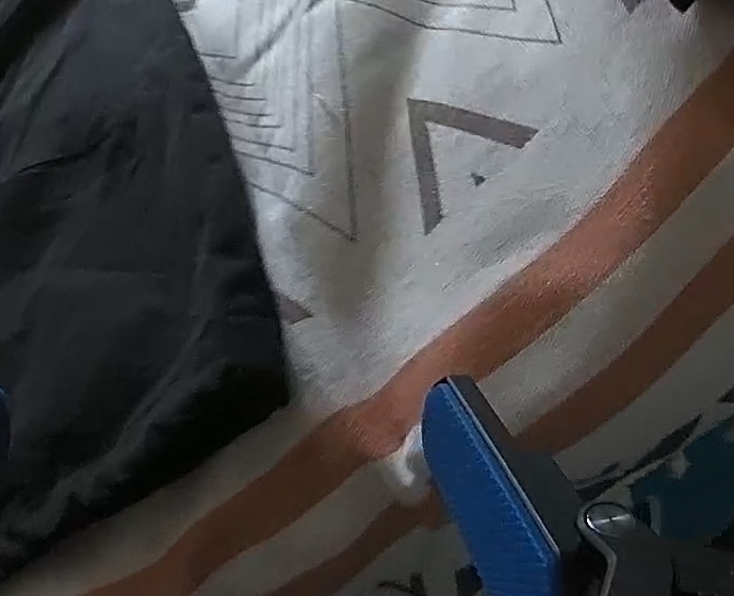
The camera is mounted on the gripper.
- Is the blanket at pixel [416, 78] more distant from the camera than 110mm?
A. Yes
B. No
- A. Yes
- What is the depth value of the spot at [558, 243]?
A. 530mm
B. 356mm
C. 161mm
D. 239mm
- C. 161mm
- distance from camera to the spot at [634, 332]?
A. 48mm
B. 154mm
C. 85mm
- B. 154mm
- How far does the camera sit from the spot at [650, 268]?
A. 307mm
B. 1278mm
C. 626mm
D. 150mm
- D. 150mm
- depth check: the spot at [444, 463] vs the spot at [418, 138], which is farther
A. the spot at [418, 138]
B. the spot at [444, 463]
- A. the spot at [418, 138]
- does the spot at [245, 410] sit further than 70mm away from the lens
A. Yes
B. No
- A. Yes
